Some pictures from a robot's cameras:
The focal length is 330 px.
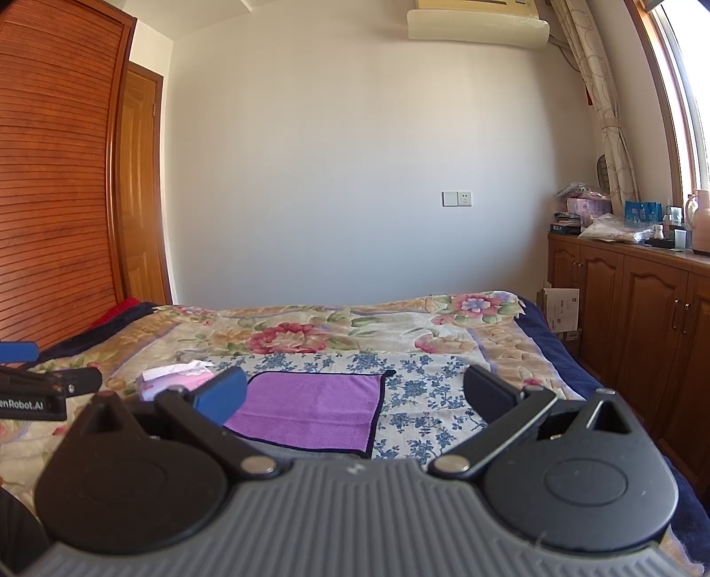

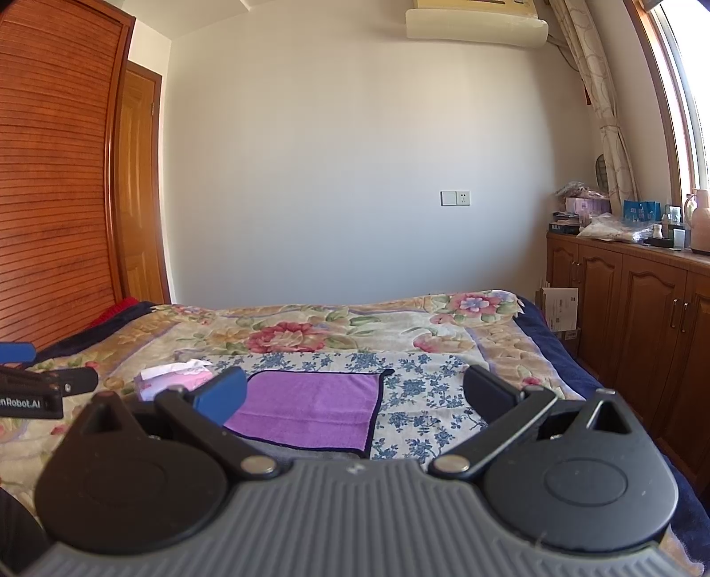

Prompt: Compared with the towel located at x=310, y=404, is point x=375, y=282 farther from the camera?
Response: yes

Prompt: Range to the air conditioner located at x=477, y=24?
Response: 4.4 feet

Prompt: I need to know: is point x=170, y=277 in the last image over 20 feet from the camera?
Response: no

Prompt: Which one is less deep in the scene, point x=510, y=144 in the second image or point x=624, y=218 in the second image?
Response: point x=624, y=218 in the second image

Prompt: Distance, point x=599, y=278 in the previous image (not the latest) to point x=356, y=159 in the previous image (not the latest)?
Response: 4.8 feet

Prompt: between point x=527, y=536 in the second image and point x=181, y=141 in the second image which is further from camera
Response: point x=181, y=141 in the second image

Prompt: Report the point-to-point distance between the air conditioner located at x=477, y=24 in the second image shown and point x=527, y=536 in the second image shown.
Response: 7.1 feet

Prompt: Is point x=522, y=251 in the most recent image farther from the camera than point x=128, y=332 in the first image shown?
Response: yes

